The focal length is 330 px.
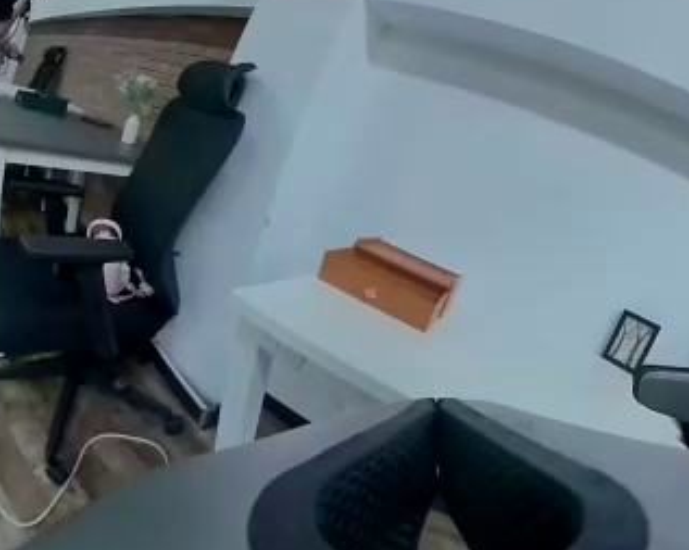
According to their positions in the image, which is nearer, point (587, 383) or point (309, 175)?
point (587, 383)

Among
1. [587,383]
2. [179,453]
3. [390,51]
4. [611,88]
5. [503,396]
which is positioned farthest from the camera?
[179,453]

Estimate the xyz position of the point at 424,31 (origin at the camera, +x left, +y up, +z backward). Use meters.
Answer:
(-0.225, 0.799, -0.886)

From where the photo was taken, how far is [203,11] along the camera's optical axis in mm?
1330

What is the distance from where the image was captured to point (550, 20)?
22.62 inches

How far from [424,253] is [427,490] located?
905 millimetres

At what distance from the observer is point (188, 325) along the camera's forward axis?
4.102ft

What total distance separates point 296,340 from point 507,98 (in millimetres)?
870

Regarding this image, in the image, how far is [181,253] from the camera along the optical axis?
1228 mm

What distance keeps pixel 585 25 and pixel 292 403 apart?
1596mm

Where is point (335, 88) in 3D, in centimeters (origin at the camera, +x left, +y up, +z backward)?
(4.9, 57.8, -94.5)

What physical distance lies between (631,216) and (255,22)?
137.9 centimetres

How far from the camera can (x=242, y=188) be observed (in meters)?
1.045

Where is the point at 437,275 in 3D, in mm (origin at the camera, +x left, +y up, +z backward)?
(-216, -2, -745)

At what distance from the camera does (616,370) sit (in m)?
0.673

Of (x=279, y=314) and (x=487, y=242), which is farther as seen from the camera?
(x=487, y=242)

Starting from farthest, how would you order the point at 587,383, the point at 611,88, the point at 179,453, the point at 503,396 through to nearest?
the point at 179,453
the point at 611,88
the point at 587,383
the point at 503,396

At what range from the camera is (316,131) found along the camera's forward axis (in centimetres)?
98.2

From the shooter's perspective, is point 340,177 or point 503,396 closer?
point 503,396

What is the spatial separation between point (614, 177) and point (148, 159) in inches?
58.28

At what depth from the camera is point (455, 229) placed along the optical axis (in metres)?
0.914

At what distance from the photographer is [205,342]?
120.9 centimetres

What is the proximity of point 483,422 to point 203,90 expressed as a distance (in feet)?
3.812
